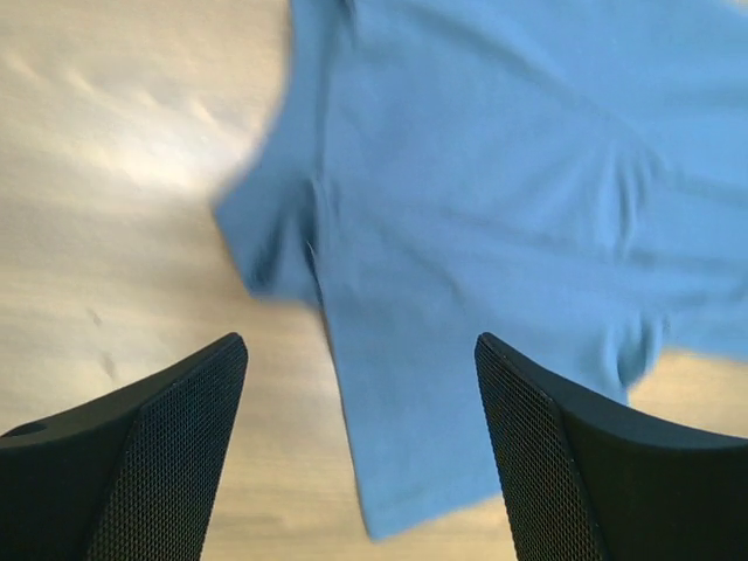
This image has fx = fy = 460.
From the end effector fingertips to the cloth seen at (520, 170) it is 17.1cm.
